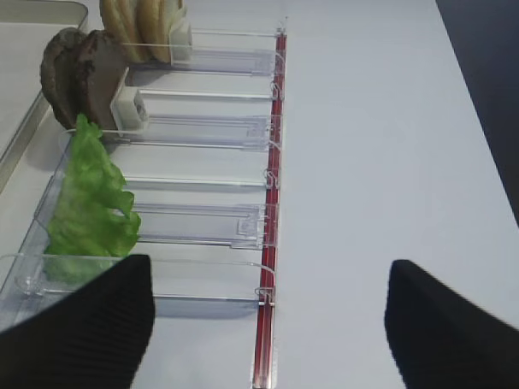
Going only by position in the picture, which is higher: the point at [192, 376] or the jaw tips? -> The jaw tips are higher in the picture.
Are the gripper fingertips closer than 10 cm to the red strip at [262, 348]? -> No.
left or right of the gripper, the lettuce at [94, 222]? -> My answer: left.
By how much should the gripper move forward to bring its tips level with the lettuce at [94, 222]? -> Roughly 0.147 m ahead of the tips.
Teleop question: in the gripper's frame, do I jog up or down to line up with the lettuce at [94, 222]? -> The gripper should go down.
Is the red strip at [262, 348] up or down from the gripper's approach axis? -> You'd move down.
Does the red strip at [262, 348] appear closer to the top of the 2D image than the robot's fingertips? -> No.
